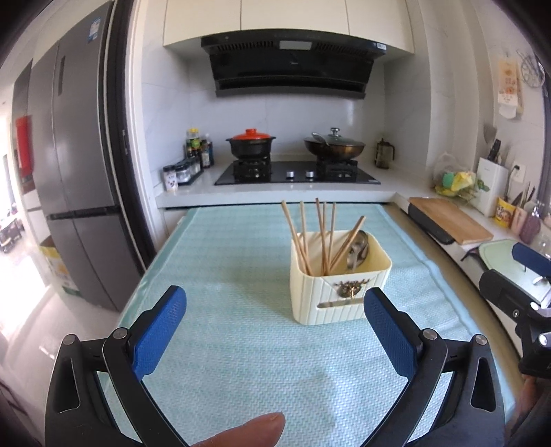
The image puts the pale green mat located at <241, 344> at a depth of 12.8 in.
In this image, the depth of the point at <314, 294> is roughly 12.3 in.
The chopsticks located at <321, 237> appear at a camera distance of 15.8 in.
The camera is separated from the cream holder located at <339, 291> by 12.1 in.
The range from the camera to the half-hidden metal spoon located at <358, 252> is 15.8 in.
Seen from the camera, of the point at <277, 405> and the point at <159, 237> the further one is the point at <159, 237>.
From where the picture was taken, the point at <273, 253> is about 21.8 in away.
